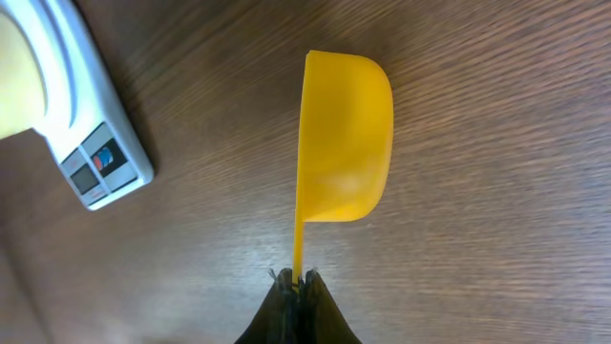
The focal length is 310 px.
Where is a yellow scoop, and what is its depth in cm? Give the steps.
Location: (347, 96)
Edge pixels: (298, 167), (386, 172)
Size in pixels = √((386 - 298)² + (172 - 167)²) = 88 px
Real size ≈ 3.3 cm
Depth = focal length · real size / size in pixels = 310 · 3.3 / 88 = 11.6 cm
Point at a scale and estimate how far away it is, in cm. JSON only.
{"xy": [86, 129], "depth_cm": 28.4}
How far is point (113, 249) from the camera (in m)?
0.392
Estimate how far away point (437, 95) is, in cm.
13.6
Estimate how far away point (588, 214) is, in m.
0.119
